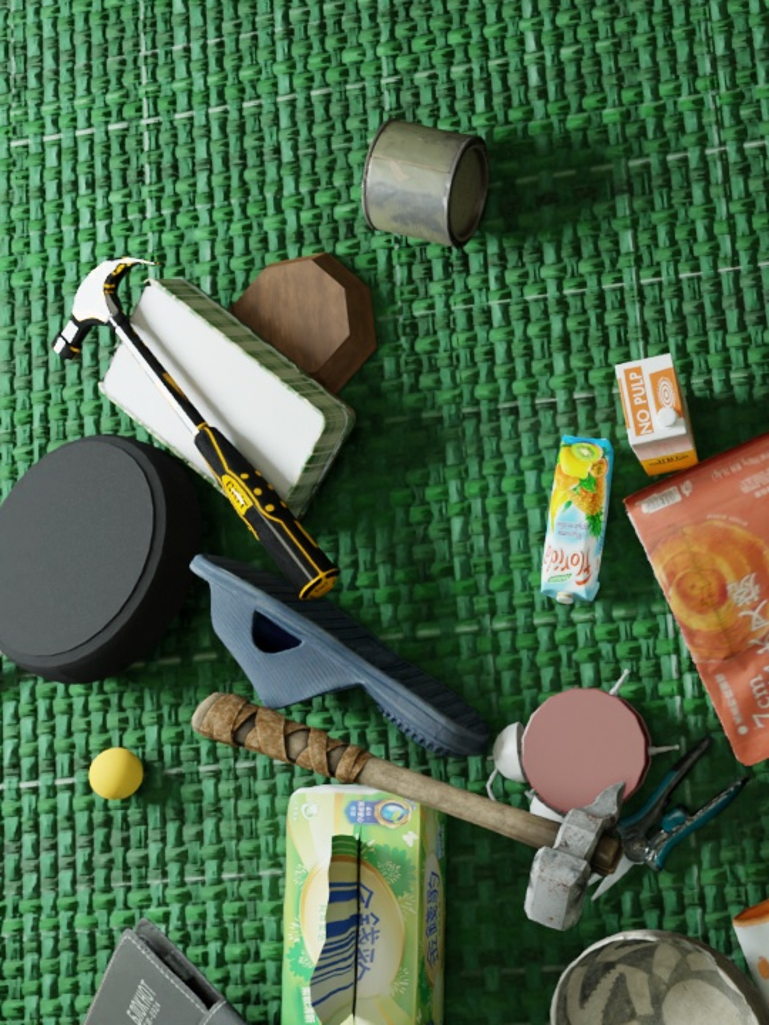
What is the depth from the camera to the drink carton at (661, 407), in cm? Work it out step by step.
Opposite edges: (643, 359), (668, 473)
Real span across the line of sight ~ 8.6 cm
Span in pixels = sqrt((668 - 643)**2 + (473 - 359)**2) = 117 px
Focal length ~ 1310 px
Depth = focal length * real span / span in pixels = 1310 * 8.6 / 117 = 96.3 cm
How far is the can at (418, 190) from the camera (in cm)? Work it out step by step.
Opposite edges: (363, 170), (487, 197)
Real span across the line of sight ~ 10.1 cm
Span in pixels = sqrt((487 - 363)**2 + (197 - 170)**2) = 127 px
Depth = focal length * real span / span in pixels = 1310 * 10.1 / 127 = 104.2 cm
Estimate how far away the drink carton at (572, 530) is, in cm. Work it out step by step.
Opposite edges: (586, 438), (566, 604)
Real span across the line of sight ~ 12.9 cm
Span in pixels = sqrt((586 - 566)**2 + (604 - 438)**2) = 167 px
Depth = focal length * real span / span in pixels = 1310 * 12.9 / 167 = 101.2 cm
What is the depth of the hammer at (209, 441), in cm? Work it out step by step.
Opposite edges: (99, 264), (304, 598)
Real span across the line of sight ~ 30.4 cm
Span in pixels = sqrt((304 - 99)**2 + (598 - 264)**2) = 392 px
Depth = focal length * real span / span in pixels = 1310 * 30.4 / 392 = 101.6 cm
